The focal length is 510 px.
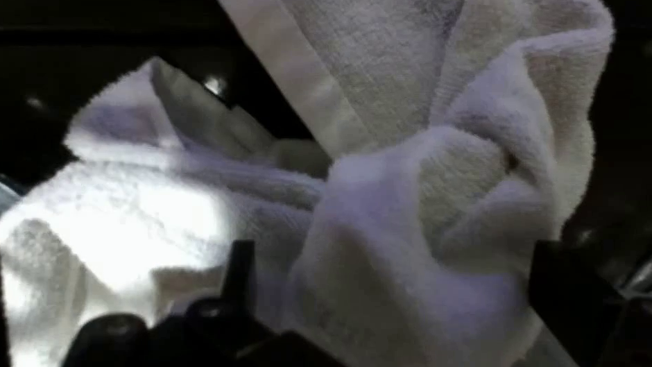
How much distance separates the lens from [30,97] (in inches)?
7.10

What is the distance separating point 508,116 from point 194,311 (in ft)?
0.353

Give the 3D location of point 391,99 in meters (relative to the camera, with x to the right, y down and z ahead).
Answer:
(0.023, -0.030, 0.184)

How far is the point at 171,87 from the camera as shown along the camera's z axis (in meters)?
0.179

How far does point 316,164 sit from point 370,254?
61 mm

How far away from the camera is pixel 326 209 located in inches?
5.90

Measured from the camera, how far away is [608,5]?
0.675ft

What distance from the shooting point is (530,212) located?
0.156 meters

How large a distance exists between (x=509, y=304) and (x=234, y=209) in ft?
0.289

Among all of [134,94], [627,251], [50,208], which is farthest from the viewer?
[627,251]

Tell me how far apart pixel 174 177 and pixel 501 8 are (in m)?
0.121

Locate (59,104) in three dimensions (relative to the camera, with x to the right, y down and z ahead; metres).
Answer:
(-0.098, -0.029, 0.183)

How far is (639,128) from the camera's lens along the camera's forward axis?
0.750 ft

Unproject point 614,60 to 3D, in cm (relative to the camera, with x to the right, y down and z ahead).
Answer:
(11.6, -5.0, 21.5)

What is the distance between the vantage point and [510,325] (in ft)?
0.506

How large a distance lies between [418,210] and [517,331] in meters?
0.048

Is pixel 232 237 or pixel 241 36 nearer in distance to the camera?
pixel 232 237

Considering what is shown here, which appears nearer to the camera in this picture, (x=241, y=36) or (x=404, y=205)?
(x=404, y=205)

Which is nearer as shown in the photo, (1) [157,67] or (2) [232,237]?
(2) [232,237]

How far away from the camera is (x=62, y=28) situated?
173 millimetres

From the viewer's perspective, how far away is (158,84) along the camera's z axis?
174 millimetres

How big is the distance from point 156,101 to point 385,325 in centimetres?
10.0

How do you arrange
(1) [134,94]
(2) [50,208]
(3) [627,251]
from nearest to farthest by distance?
(2) [50,208] → (1) [134,94] → (3) [627,251]
